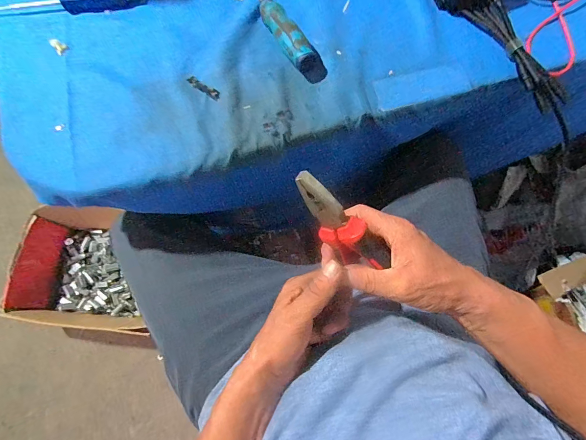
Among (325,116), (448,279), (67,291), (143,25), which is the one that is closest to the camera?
(448,279)

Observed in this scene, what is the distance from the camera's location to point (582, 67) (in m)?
0.68

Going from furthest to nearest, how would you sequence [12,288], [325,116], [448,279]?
[12,288]
[325,116]
[448,279]

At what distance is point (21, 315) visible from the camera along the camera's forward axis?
0.79 metres

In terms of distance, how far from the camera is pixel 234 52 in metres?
0.41

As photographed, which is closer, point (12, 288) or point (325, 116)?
point (325, 116)

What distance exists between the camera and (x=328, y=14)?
41.6cm

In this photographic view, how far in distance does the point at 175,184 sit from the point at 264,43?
204 millimetres

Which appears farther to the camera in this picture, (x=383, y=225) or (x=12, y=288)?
(x=12, y=288)

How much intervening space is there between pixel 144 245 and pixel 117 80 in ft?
0.70

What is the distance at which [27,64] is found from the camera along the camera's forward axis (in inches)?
15.91

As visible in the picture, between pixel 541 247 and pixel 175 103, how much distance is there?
3.188 ft

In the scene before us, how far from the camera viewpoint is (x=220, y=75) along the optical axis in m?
0.39

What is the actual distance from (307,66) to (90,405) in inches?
40.24

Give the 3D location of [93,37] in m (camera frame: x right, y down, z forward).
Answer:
(-0.248, -0.226, 0.424)

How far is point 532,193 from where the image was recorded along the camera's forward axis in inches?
33.78

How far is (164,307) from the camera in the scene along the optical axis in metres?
0.42

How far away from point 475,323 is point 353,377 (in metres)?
0.12

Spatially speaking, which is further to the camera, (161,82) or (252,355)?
(161,82)

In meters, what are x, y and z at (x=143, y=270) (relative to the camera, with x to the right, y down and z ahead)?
(-0.205, 0.071, 0.448)

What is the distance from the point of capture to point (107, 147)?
377 mm

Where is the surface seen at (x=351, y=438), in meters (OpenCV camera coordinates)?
(0.043, 0.160, 0.226)

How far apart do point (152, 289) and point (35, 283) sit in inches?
25.44
